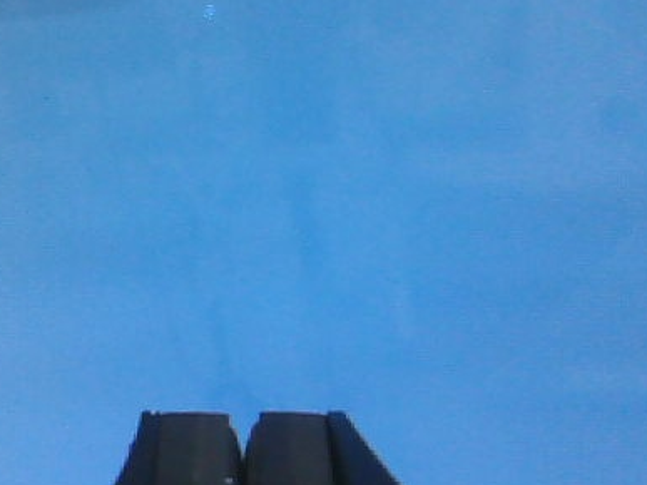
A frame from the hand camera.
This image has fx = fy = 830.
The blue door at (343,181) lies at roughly 36.8 cm from the camera.
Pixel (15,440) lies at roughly 43.2 cm from the camera.
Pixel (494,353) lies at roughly 41.1 cm from the camera.
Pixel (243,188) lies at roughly 36.8 cm from the camera.
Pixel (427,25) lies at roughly 33.9 cm from the camera.
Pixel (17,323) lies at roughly 40.0 cm from the camera.
